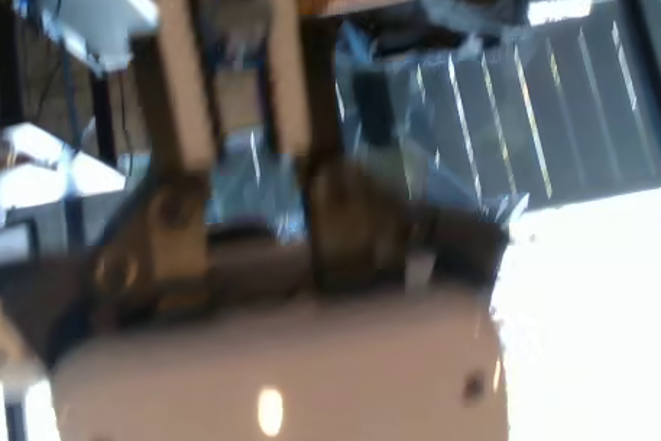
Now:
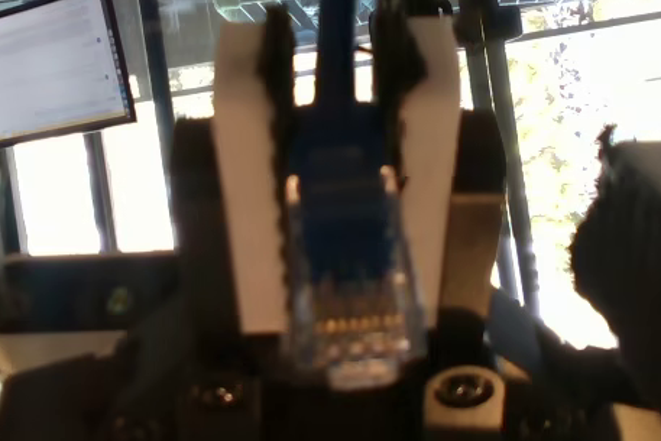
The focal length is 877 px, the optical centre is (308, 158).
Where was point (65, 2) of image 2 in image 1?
out of view
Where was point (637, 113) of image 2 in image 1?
[559, 333]
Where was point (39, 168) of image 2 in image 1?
out of view
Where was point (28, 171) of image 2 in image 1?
out of view
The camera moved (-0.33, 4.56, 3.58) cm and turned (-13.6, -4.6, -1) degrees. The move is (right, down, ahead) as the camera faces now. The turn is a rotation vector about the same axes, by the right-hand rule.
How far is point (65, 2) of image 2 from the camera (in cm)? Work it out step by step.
Same point in image 1: out of view, so can't triangulate
Depth ≈ 204.8 cm
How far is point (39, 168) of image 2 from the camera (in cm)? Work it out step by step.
Same point in image 1: out of view, so can't triangulate
Depth ≈ 278.2 cm
